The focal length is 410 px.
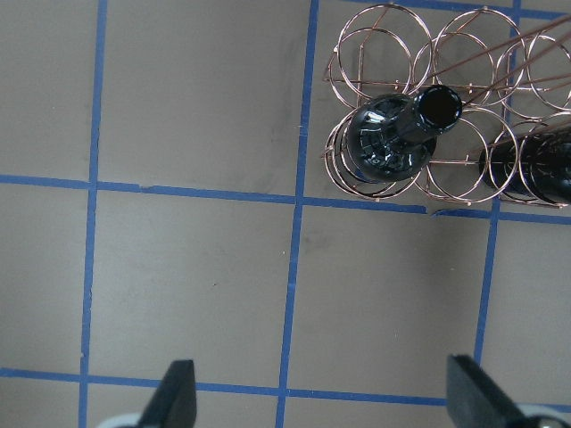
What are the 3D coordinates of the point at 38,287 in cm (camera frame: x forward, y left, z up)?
(49.6, 30.4, -9.2)

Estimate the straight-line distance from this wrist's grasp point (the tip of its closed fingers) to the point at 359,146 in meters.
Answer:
0.210

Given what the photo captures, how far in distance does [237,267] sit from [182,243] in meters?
0.072

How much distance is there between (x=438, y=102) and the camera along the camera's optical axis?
236 mm

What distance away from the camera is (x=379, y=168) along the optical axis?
329mm

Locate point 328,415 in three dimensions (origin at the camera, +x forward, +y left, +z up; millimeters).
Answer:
(515, -48, -256)

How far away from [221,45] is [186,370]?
1.386ft

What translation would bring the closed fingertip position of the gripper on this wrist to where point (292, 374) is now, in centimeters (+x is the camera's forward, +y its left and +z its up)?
(35.0, 0.9, -14.3)

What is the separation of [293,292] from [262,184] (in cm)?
13.6

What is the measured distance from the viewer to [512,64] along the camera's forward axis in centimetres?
48.7

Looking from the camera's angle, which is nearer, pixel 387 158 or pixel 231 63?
pixel 387 158

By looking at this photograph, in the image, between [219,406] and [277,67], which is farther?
[219,406]

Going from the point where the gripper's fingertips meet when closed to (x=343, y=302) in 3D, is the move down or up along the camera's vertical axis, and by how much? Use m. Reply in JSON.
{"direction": "down", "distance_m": 0.052}

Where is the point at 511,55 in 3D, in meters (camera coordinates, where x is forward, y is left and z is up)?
(0.485, -0.261, 0.184)

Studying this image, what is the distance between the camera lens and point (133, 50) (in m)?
0.475

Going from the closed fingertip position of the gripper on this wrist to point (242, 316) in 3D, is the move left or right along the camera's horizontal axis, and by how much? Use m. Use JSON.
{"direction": "left", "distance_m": 0.070}

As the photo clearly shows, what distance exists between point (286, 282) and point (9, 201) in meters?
0.344

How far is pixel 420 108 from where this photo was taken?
9.29 inches

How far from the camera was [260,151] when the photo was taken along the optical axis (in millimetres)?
487

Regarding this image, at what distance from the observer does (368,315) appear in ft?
1.658

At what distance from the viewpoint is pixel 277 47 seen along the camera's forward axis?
1.568 ft

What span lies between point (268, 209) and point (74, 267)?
243 millimetres

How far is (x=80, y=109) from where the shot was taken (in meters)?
0.480

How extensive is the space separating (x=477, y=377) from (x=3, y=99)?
0.557 meters
